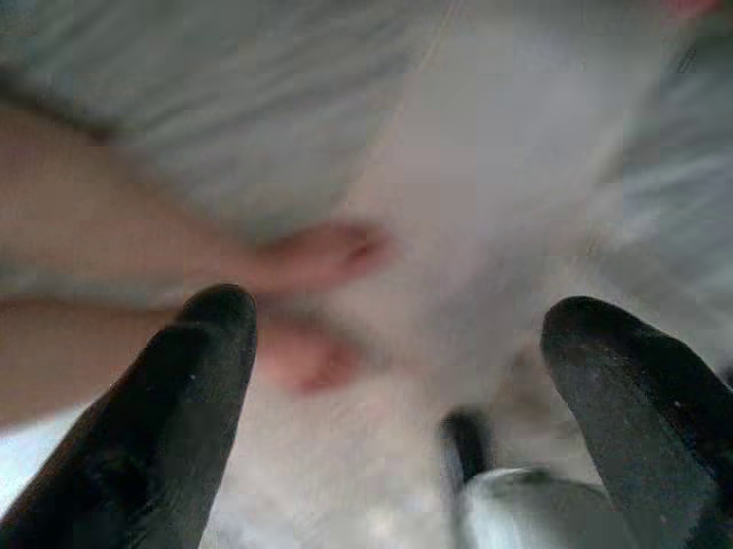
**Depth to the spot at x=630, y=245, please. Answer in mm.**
607

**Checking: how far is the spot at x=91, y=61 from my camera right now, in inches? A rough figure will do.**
35

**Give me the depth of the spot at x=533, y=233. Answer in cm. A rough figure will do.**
62

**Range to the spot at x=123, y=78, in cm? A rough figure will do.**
87

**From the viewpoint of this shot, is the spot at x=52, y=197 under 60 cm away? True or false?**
True

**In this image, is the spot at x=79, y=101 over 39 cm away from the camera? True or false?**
True

